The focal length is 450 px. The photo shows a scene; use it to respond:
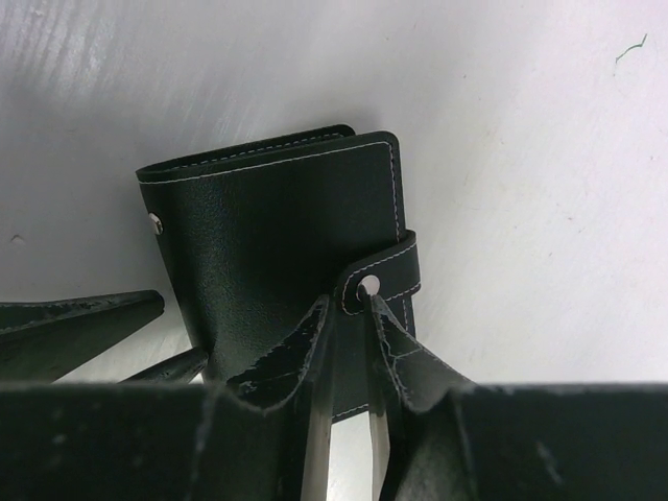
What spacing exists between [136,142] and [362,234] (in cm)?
7.6

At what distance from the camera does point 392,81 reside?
0.155 m

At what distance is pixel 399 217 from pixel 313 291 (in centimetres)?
3.9

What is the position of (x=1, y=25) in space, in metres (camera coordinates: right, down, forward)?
(-0.088, -0.060, 0.123)

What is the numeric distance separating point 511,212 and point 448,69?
0.212 ft

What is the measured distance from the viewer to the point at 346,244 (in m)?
0.151

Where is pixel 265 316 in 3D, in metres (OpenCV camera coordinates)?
(-0.023, 0.022, 0.152)

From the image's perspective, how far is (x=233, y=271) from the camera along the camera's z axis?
0.470 feet

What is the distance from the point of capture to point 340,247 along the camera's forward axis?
0.151 meters

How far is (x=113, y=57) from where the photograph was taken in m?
0.132

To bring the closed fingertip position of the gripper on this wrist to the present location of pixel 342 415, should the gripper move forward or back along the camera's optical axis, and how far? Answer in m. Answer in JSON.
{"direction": "forward", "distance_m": 0.030}

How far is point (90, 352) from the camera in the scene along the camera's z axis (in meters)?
0.141

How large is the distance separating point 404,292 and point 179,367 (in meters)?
0.078

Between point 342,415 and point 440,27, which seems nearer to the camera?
point 440,27

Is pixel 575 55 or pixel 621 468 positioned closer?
pixel 621 468

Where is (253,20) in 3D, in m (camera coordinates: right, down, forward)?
(-0.024, -0.070, 0.138)

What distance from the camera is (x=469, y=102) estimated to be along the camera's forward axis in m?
0.165

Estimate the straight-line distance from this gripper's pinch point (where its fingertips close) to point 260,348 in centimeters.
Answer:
3.5

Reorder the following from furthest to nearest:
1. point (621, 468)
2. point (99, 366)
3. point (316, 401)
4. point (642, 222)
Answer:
point (642, 222) → point (99, 366) → point (316, 401) → point (621, 468)

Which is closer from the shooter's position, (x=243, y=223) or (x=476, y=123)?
(x=243, y=223)

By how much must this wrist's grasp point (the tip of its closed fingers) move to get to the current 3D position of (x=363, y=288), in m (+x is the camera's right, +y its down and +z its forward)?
(0.005, -0.004, 0.002)

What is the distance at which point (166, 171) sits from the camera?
13.1cm

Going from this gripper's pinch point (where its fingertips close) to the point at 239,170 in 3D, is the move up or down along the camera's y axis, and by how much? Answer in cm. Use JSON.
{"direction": "up", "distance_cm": 4.1}

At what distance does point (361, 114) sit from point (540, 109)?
74mm

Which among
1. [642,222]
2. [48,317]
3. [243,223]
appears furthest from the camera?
[642,222]

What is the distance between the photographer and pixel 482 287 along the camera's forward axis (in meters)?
0.193
